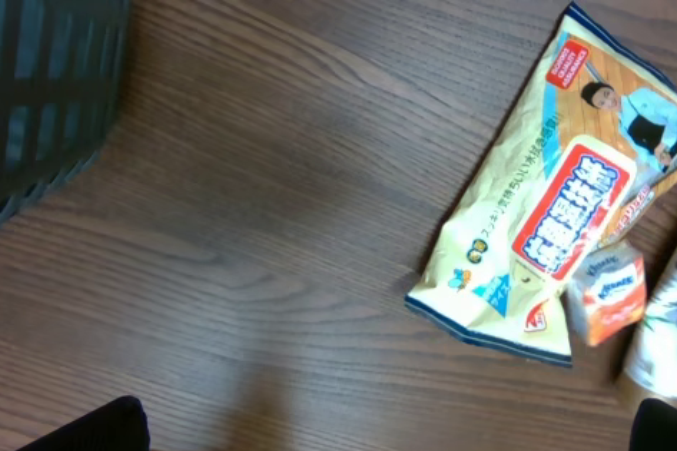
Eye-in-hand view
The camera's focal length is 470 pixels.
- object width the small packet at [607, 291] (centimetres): 5.9
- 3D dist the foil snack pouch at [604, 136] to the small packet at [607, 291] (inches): 4.4
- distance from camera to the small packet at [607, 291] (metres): 0.343
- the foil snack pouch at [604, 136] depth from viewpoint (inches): 12.7
